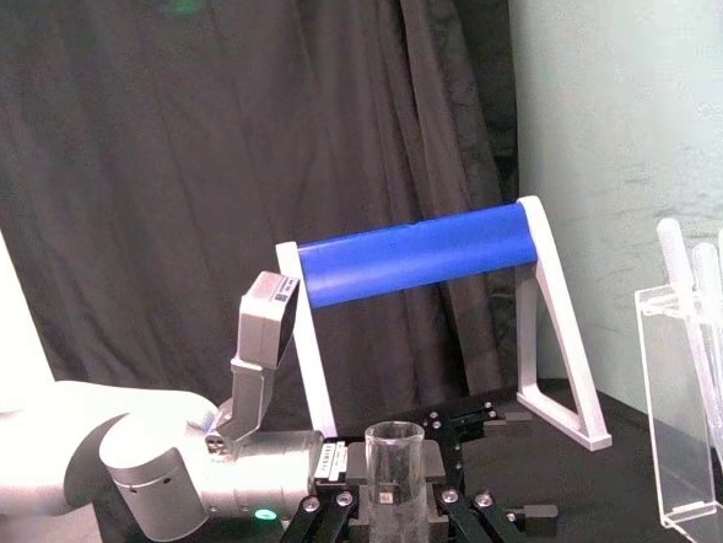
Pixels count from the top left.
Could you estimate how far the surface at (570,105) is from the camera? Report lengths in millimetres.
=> The camera is 1044mm from the surface at (570,105).
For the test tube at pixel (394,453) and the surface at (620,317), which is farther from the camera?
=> The more distant is the surface at (620,317).
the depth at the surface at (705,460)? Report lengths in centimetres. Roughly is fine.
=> It's roughly 37cm from the lens.
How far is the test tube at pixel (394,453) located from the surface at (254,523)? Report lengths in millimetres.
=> Estimated: 424mm.
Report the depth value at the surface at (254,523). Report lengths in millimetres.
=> Its depth is about 490mm.
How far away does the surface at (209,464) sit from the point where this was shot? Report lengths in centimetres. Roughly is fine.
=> The surface at (209,464) sits about 32cm away.
